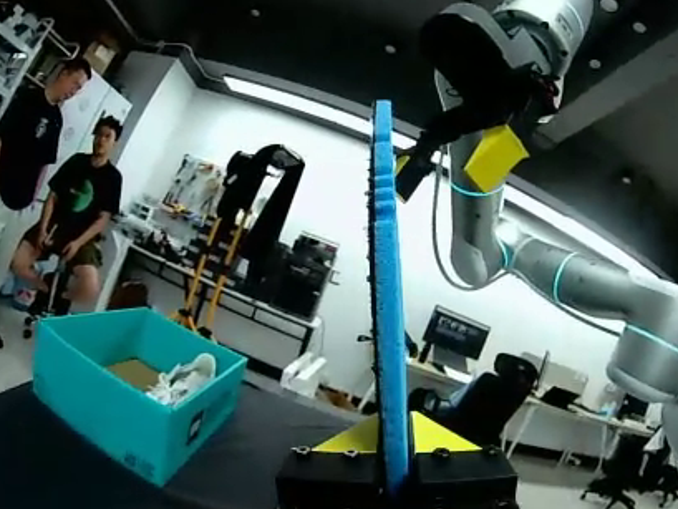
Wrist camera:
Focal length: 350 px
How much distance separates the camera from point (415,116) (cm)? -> 305 centimeters
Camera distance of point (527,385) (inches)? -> 75 inches
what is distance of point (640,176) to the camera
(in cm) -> 256 centimeters
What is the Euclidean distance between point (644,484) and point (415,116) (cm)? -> 432 centimeters
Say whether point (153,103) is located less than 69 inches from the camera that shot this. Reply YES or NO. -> NO
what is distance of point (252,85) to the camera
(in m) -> 3.01 meters
